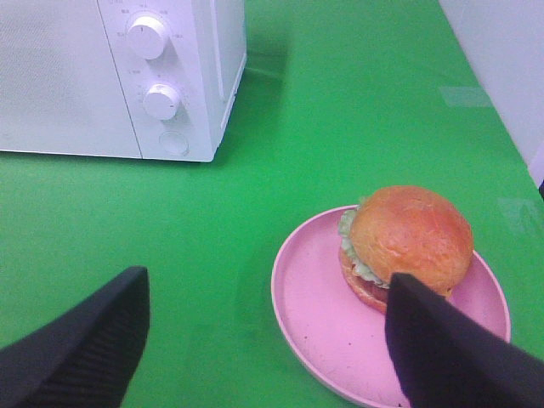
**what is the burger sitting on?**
a pink plate

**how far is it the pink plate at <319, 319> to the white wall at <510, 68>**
45.9 cm.

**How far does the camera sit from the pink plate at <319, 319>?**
38.7 cm.

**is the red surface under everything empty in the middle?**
the surface is green, not red

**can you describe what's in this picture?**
a burger sits on a pink plate on a green surface, with a white box with round knobs behind it and two dark gripper fingers at the bottom.

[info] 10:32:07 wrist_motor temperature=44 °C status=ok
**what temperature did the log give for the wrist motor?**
the log gave 44 °C for the wrist motor.

